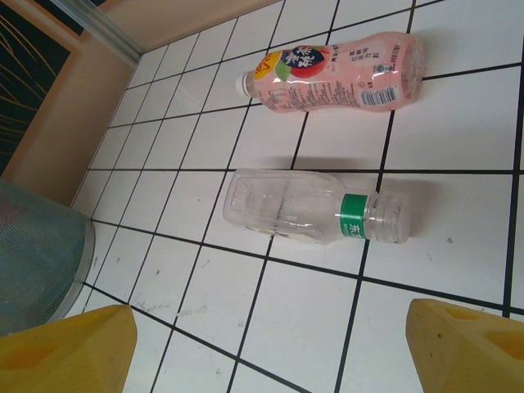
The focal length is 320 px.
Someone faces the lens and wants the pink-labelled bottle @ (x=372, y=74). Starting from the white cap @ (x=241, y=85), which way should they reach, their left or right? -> left
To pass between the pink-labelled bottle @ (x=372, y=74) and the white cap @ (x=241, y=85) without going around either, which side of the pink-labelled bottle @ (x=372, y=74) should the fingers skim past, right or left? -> left
